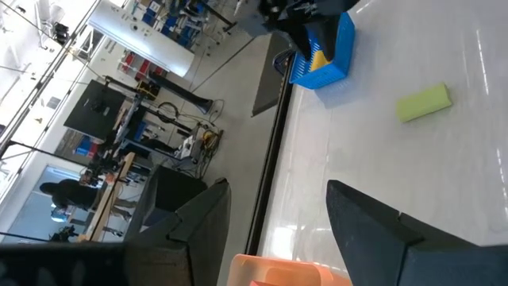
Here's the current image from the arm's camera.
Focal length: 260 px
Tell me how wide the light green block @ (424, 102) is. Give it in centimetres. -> approximately 2.9 centimetres
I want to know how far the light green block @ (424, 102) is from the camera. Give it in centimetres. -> approximately 32.5 centimetres
